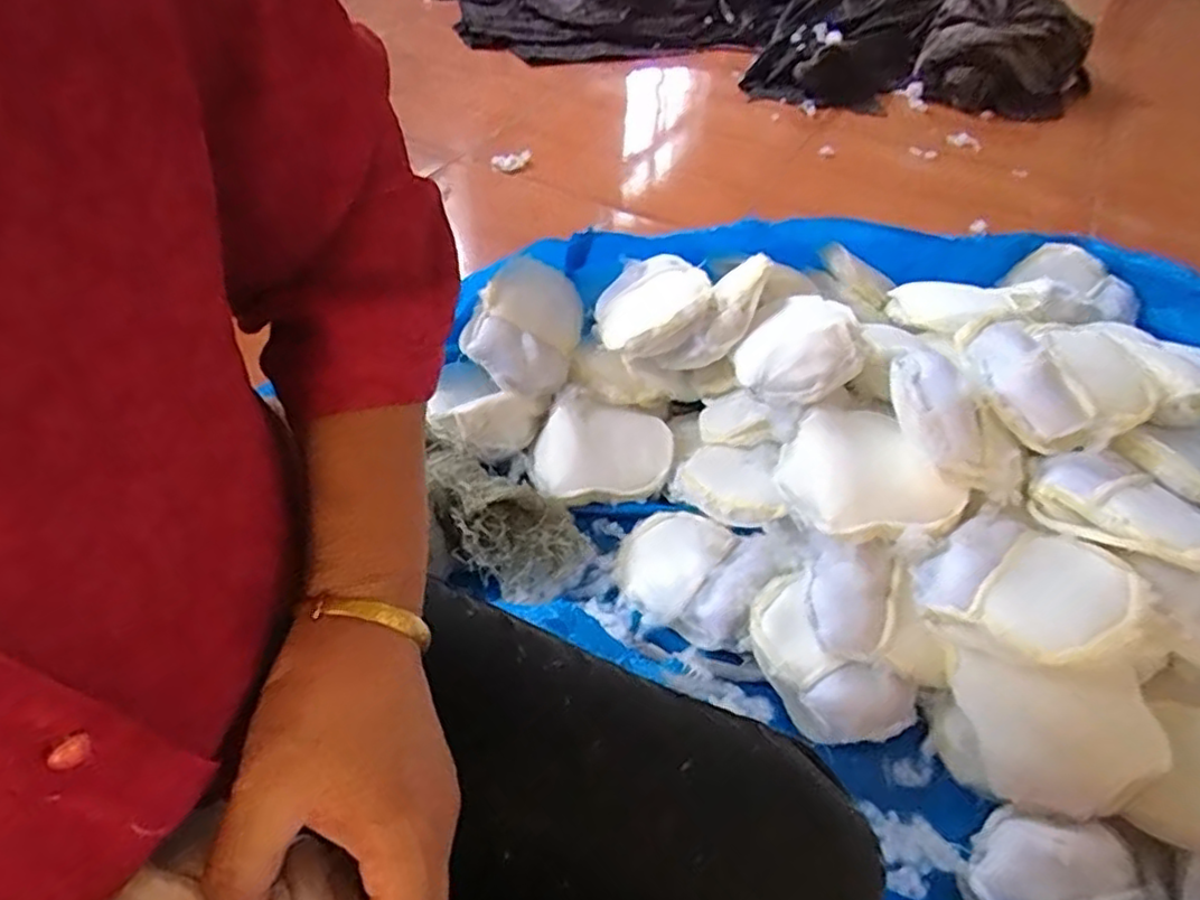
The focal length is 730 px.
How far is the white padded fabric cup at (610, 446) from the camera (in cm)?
90.6
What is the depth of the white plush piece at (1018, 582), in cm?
65.5
